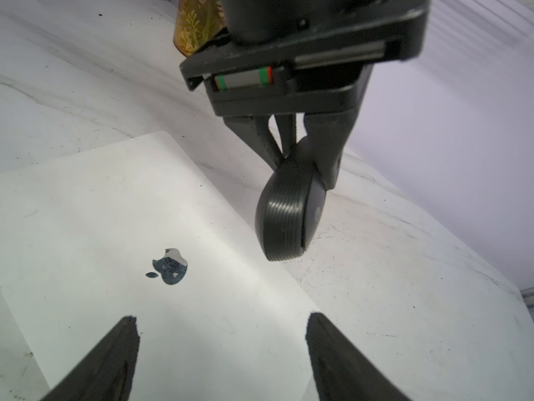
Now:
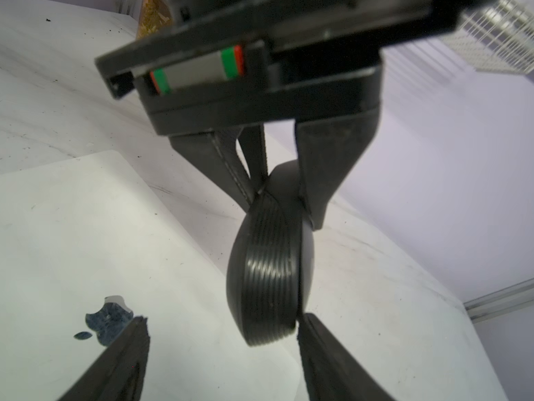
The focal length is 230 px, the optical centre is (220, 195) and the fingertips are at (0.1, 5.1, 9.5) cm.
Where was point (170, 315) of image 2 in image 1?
[217, 267]
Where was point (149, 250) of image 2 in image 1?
[197, 215]
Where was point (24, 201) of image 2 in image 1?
[100, 173]
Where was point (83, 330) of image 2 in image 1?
[151, 271]
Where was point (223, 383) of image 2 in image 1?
[260, 323]
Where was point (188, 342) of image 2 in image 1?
[231, 289]
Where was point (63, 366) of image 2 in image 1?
[138, 294]
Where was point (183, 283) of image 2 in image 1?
[226, 243]
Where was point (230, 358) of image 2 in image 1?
[266, 305]
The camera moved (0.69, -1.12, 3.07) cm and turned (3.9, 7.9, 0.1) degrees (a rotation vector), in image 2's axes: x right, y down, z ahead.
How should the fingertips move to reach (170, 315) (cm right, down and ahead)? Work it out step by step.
Same point in image 1: (217, 267)
Lens distortion: small
Corrected for the turn = (217, 267) rotated by (-3.9, -7.9, -0.1) degrees = (185, 286)
Disparity in y = 286 - 315 = -29 px
Pixels from centre = 286 - 195 = 91 px
Depth = (focal length · move down - pixels from centre · move ahead) / disparity = (230 · (-1.12) - 91 · 3.07) / (-29) = (-257.6 - 279.37) / (-29) = -536.97 / (-29) = 18.5 cm
Right of the camera ≈ -4.1 cm
Down from the camera ≈ 9.0 cm
Offset = (right, down, depth) - fingertips = (-4.1, 9.0, 18.5) - (0.1, 5.1, 9.5) = (-4.2, 3.9, 9.0) cm
Between the fingers? no
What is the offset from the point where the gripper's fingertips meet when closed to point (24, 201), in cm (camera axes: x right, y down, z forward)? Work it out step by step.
Same point in image 1: (100, 173)
Lens distortion: small
Corrected for the turn = (100, 173) rotated by (-3.9, -7.9, -0.1) degrees = (57, 188)
Disparity in x = 57 - 24 = 33 px
Pixels from centre = 57 - 220 = -163 px
Depth = (focal length · move right - pixels from centre · move ahead) / disparity = (230 · 0.69 - (-163) · 3.07) / 33 = (158.7 - (-500.41)) / 33 = 659.11 / 33 = 20.0 cm
Right of the camera = (x - centre x) · depth / focal length = (24 - 220) · 20.0 / 230 = -17.0 cm
Down from the camera = (y - centre y) · depth / focal length = (201 - 195) · 20.0 / 230 = 0.5 cm
Offset = (right, down, depth) - fingertips = (-17.0, 0.5, 20.0) - (0.1, 5.1, 9.5) = (-17.1, -4.6, 10.5) cm
Between the fingers? no
